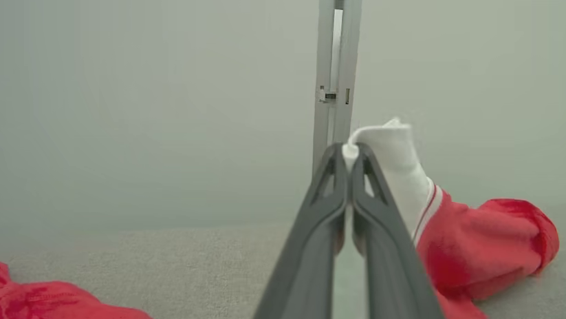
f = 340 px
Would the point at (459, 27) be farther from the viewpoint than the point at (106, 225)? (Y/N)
N

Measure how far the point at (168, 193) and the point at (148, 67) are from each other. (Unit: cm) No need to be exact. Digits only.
26

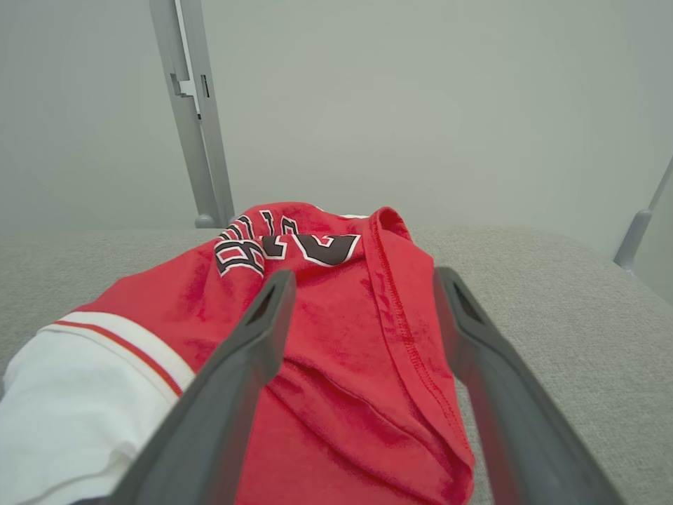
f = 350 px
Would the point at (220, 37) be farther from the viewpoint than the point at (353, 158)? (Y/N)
N

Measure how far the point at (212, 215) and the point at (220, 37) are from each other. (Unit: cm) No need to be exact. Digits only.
33

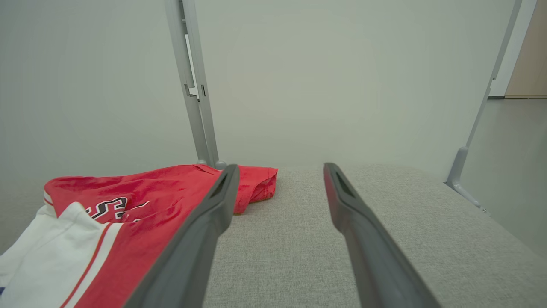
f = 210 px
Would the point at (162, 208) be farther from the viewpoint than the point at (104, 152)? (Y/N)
N

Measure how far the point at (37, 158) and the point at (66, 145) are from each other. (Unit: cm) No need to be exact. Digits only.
14

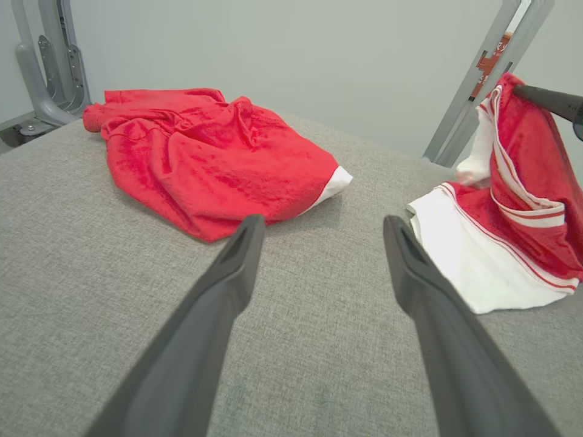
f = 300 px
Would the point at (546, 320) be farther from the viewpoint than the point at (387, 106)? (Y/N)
N

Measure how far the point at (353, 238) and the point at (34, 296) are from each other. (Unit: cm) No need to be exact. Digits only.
22

